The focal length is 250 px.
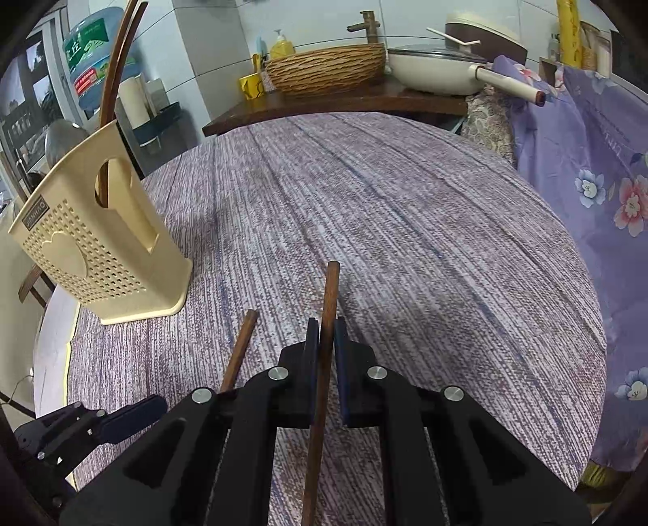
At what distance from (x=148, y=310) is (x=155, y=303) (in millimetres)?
20

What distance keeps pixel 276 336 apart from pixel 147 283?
0.352ft

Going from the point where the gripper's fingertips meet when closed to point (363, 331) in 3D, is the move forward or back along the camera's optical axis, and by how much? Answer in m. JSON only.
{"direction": "forward", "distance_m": 0.020}

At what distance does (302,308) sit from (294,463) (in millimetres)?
102

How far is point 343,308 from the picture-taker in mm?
163

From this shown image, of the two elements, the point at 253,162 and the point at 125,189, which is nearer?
the point at 125,189

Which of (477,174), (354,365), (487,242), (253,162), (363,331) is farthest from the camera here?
(253,162)

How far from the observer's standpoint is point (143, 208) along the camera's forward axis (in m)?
0.15

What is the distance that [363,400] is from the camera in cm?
6.9

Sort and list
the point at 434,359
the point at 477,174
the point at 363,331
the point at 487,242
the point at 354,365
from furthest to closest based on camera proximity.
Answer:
1. the point at 477,174
2. the point at 487,242
3. the point at 363,331
4. the point at 434,359
5. the point at 354,365

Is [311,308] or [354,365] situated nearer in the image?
[354,365]

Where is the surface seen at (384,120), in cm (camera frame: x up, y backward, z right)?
(24.5, -37.5, 10.4)

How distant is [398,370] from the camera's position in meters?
0.13

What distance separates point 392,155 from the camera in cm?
28.5

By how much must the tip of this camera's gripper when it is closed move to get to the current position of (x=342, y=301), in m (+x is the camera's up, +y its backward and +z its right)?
(0.010, -0.037, 0.011)

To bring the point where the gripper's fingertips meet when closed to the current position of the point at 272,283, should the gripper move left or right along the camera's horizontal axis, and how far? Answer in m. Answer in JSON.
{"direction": "left", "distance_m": 0.041}

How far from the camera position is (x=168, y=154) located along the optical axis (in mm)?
682

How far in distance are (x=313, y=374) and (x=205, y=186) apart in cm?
32.9

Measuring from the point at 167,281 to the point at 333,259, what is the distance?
137mm

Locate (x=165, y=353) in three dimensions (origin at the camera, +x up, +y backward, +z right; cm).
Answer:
(-7.3, -15.7, -12.6)

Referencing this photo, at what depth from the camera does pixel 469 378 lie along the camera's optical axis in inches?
4.54

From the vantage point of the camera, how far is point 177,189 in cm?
34.2

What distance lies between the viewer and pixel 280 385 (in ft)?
0.23

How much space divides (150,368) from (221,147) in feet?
1.38

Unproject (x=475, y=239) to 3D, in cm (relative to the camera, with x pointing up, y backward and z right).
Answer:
(1.8, -17.9, 12.4)

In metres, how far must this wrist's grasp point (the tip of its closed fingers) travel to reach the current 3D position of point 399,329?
0.05

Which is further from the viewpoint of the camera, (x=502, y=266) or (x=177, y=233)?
(x=177, y=233)
